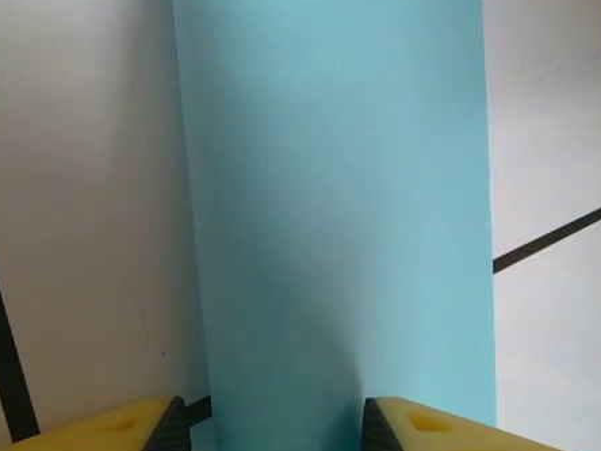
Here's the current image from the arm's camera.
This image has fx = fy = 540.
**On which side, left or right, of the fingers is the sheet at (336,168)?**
Should be right.

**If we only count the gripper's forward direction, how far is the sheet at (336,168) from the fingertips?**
Approx. 2.9 centimetres.

